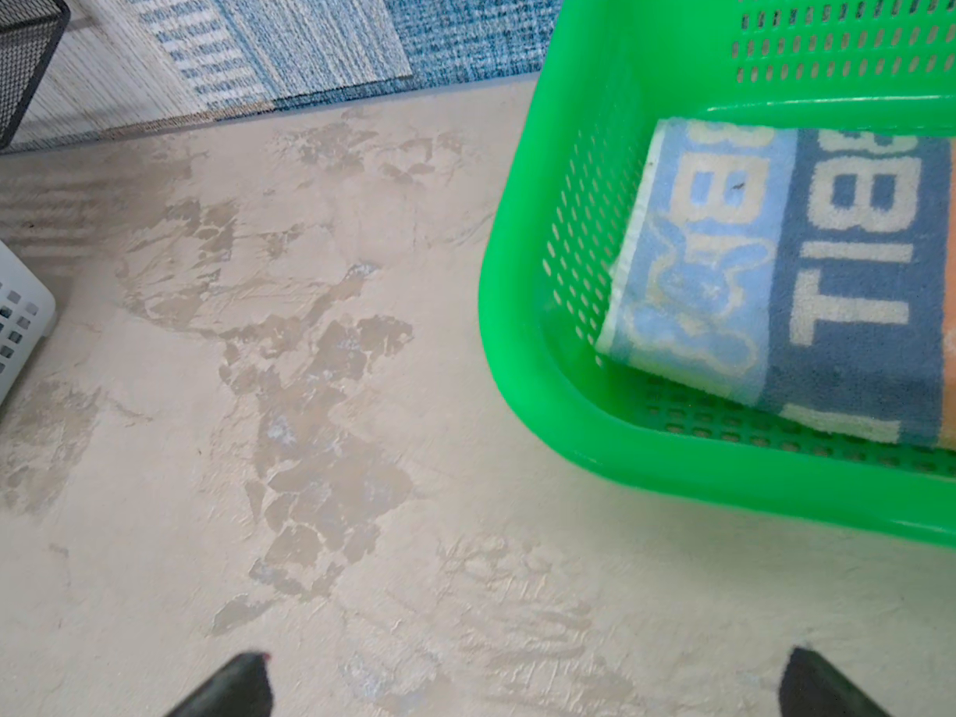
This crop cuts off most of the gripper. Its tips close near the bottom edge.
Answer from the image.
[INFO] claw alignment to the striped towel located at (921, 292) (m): right 0.160, up 0.025
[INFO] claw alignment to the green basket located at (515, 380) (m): left 0.001, up 0.018
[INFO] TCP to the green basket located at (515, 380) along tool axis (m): 0.080
